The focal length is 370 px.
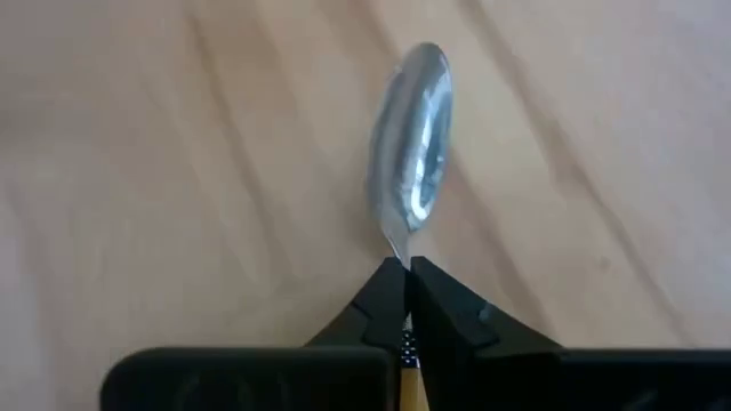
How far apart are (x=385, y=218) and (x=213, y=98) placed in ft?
0.23

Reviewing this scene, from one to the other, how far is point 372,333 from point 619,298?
105 mm

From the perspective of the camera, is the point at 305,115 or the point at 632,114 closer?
the point at 305,115

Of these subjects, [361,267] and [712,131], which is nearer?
[361,267]

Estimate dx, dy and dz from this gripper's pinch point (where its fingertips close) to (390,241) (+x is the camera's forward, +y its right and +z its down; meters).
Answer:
(0.007, -0.004, -0.007)

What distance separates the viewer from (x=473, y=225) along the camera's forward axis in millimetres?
124

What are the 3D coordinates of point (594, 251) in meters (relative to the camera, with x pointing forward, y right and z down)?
(0.128, 0.078, 0.016)

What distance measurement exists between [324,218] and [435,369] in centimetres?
5.9

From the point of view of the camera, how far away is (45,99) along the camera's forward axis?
4.58 inches

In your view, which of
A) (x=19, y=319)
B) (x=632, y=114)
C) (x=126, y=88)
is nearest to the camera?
(x=19, y=319)

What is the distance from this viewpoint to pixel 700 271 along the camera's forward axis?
13.1 centimetres

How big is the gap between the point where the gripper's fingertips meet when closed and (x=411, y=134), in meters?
0.04

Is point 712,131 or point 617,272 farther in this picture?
point 712,131

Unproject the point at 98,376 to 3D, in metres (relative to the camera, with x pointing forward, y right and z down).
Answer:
(0.097, -0.072, 0.046)

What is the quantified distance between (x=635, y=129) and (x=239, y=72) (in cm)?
15.4

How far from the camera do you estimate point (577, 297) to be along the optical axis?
122 mm

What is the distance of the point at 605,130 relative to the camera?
0.14 meters

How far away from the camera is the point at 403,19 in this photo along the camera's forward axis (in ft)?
0.48

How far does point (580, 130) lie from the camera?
14.2 centimetres

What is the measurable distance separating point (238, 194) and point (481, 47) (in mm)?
109

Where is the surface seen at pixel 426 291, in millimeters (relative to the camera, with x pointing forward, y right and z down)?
(82, 12, 19)

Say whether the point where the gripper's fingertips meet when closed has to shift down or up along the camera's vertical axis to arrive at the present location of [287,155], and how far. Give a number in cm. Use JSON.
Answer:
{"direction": "up", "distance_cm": 3.5}

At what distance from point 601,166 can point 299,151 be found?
11.2 cm

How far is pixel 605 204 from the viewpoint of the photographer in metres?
0.13

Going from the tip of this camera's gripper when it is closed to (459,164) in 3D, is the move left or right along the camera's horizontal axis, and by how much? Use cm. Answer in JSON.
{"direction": "right", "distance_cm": 2.1}

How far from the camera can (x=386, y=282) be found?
85 millimetres

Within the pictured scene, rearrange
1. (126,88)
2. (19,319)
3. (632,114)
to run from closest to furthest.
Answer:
(19,319) < (126,88) < (632,114)
